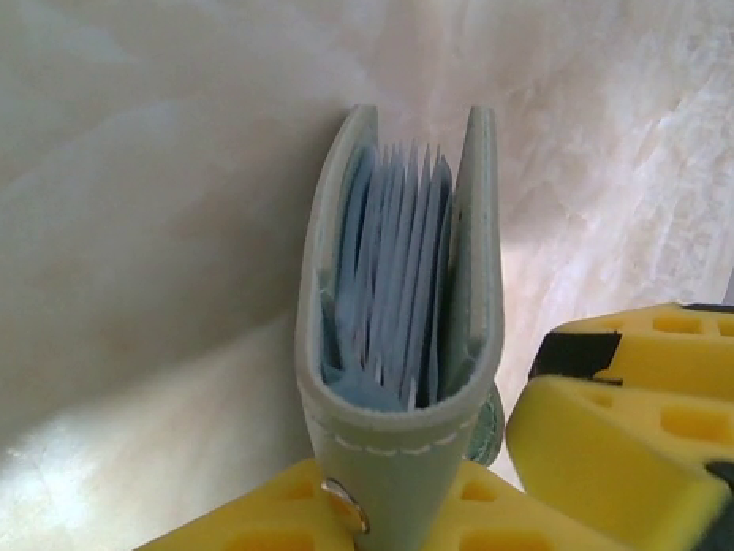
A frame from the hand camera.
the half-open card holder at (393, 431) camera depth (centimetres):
5.8
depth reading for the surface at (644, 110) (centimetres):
24.2
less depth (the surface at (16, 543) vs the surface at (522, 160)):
surface at (16, 543)
